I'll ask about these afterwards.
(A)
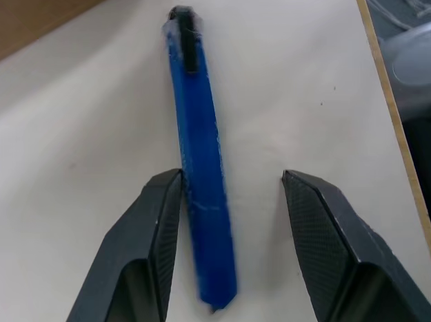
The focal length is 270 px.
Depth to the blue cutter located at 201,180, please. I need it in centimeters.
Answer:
10.3
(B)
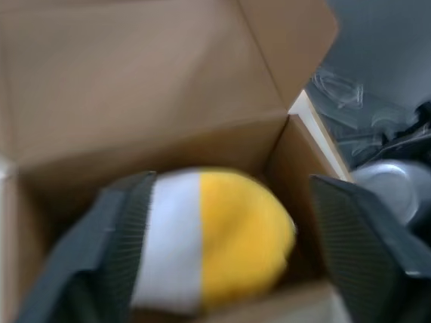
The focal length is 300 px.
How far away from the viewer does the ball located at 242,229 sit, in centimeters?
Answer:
15.2
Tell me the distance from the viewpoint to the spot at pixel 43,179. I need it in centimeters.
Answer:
15.1
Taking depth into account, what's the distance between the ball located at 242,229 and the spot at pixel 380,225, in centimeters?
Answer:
9.1
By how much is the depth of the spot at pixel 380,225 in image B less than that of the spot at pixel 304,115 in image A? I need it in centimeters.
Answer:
5.1
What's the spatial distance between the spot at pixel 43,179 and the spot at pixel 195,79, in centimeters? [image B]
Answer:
10.0
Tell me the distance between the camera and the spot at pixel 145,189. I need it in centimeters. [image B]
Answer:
9.0
